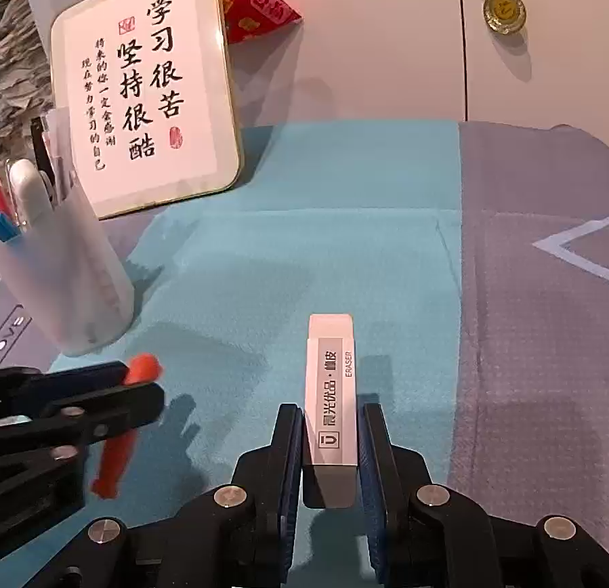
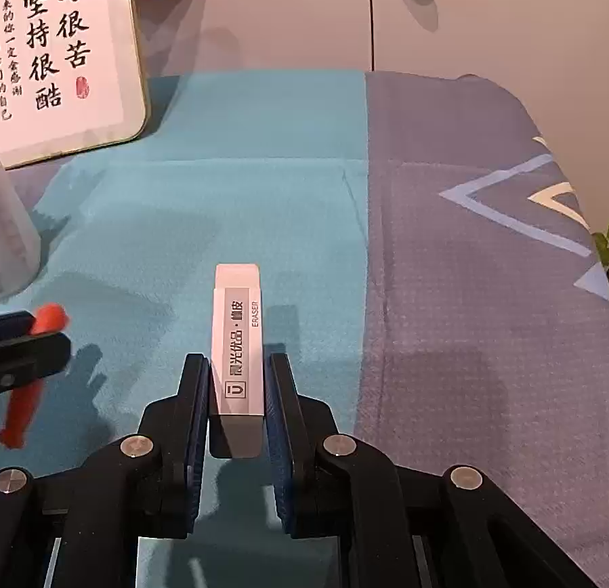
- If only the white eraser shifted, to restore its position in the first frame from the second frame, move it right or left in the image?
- right
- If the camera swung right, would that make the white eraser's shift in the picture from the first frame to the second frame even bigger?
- yes
